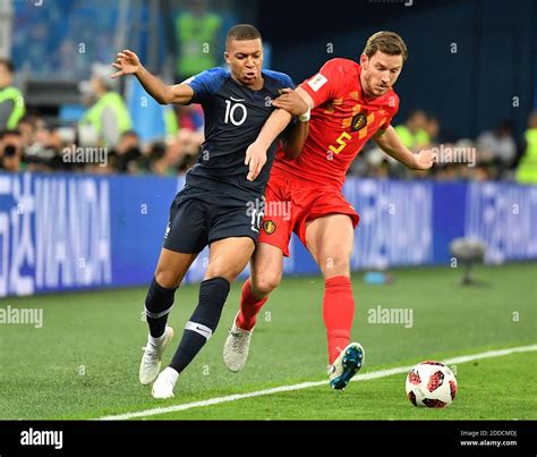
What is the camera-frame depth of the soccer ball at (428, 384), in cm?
899.2
